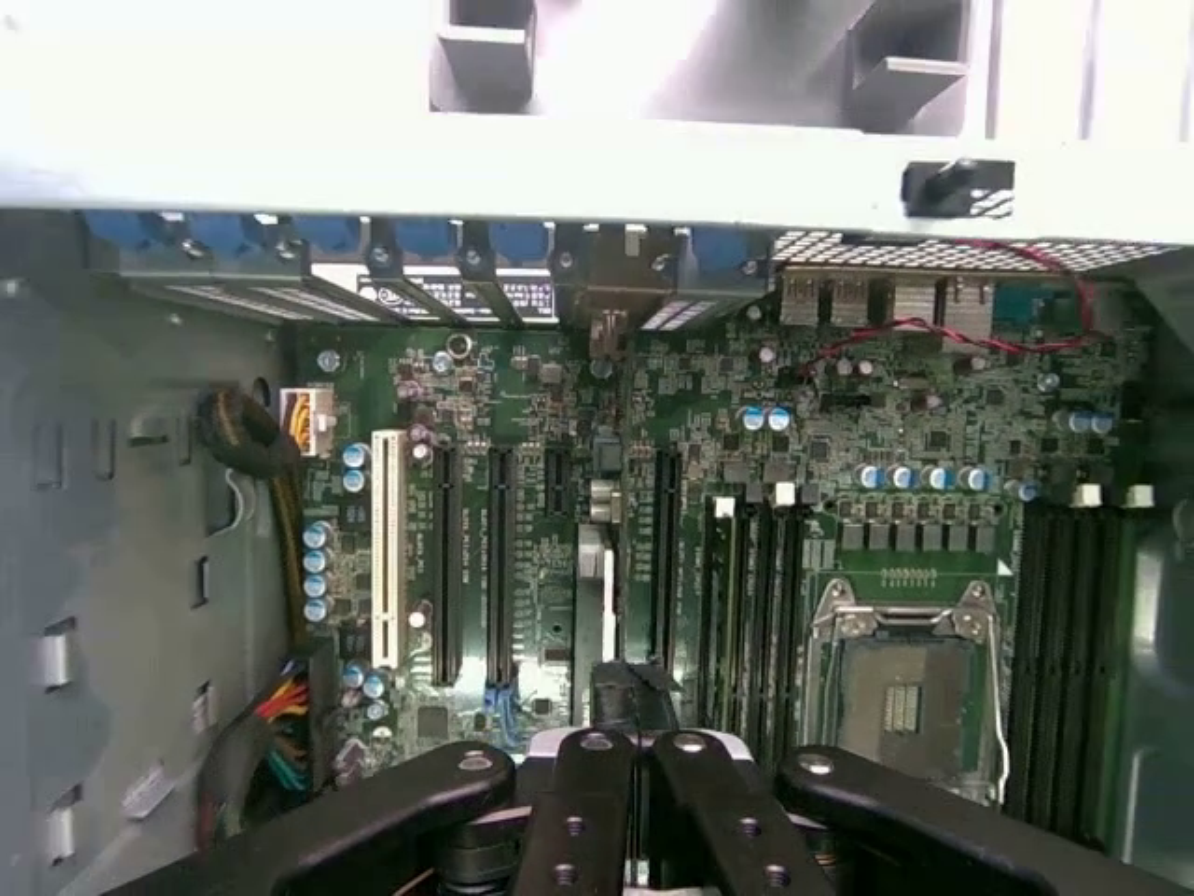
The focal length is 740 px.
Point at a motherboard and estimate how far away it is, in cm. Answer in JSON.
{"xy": [760, 508], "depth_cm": 27.4}
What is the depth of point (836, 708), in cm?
28.5
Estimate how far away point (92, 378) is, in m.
0.16
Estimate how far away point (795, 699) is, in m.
0.28
